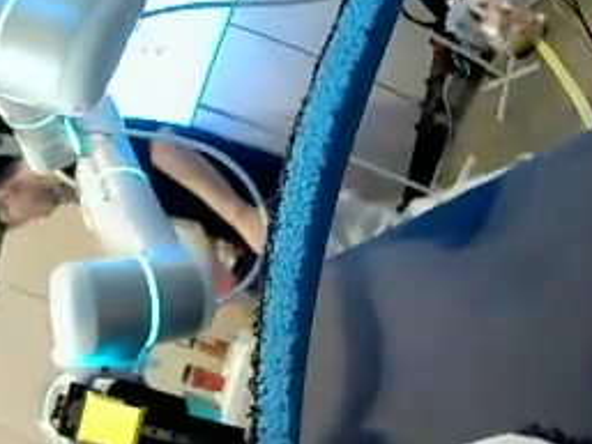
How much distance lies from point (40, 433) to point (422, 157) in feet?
7.997

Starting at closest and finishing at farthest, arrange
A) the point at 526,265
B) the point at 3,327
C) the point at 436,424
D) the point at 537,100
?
the point at 526,265 → the point at 436,424 → the point at 537,100 → the point at 3,327

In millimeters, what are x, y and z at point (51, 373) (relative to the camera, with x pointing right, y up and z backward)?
(-1177, -700, -2047)

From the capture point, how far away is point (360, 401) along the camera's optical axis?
568 mm

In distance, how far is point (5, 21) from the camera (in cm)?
31.6

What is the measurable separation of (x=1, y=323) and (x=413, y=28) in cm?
274.1

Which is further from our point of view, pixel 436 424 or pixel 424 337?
pixel 424 337

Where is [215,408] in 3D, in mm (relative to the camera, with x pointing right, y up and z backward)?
(-306, -702, -1731)

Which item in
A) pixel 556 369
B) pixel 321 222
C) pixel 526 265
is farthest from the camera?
pixel 526 265

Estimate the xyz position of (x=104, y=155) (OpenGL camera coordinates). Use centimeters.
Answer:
(-25.3, 9.5, -61.4)

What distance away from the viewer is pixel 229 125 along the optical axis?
2312 millimetres

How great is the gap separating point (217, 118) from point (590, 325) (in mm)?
2120

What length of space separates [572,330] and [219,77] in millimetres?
2268

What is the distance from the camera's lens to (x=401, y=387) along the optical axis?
1.602ft

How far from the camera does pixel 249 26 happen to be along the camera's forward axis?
241.1 cm

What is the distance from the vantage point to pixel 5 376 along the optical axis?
6.550 feet

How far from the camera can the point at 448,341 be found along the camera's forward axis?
439 mm

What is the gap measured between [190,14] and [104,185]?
55.07 inches

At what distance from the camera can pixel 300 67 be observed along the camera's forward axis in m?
2.459

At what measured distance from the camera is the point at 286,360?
7.0 cm

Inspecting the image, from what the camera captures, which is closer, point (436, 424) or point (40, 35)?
point (40, 35)

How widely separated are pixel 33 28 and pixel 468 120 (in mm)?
2237

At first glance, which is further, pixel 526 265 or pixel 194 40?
pixel 194 40
